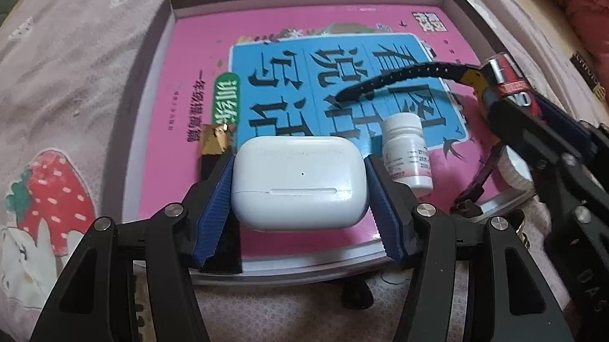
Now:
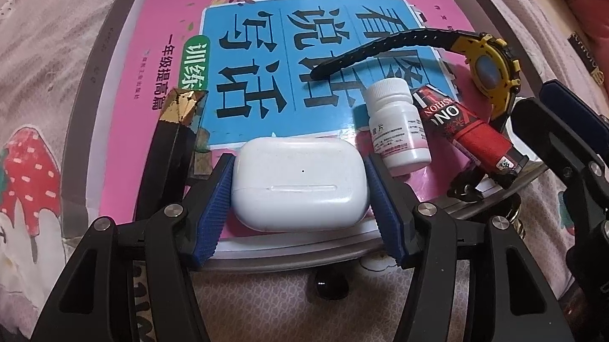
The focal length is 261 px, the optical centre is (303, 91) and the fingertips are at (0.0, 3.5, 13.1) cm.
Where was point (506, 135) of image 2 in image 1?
[507, 158]
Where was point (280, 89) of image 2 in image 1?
[308, 124]
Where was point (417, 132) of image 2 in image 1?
[422, 162]
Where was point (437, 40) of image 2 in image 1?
[447, 72]
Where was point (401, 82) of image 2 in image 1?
[413, 117]
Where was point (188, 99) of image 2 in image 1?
[224, 133]
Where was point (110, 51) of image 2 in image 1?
[142, 83]
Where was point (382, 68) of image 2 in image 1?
[397, 102]
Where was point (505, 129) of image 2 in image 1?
[507, 152]
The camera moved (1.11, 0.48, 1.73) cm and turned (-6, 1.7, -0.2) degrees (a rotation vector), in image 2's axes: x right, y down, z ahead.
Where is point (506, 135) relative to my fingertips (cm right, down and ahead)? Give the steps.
Match in image 1: (507, 158)
Lens distortion: too large to triangulate
Depth ~ 12.2 cm
Right of the camera ~ 12.4 cm
Down from the camera ~ 2.7 cm
Offset = (right, down, depth) - fingertips = (12.4, 2.7, 12.2) - (0.0, 3.5, 13.1) = (12.4, -0.8, -0.9) cm
Between the fingers? no
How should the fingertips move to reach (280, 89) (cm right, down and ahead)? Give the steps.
Match in image 1: (308, 124)
Lens distortion: small
Corrected for the turn = (308, 124) rotated by (6, -1.7, 0.2) degrees = (300, 96)
Shift in x = 300 - 280 = 20 px
Pixels from centre = 300 - 303 = -3 px
Depth = (focal length * move right - pixels from centre * move ahead) / shift = (261 * 1.11 - (-3) * 1.73) / 20 = (289.71 - (-5.19)) / 20 = 294.9 / 20 = 14.7 cm
Right of the camera = (x - centre x) * depth / focal length = (280 - 303) * 14.7 / 261 = -1.3 cm
Down from the camera = (y - centre y) * depth / focal length = (89 - 91) * 14.7 / 261 = -0.1 cm
Offset = (right, down, depth) - fingertips = (-1.3, -0.1, 14.7) - (0.0, 3.5, 13.1) = (-1.3, -3.6, 1.6) cm
Between the fingers? no
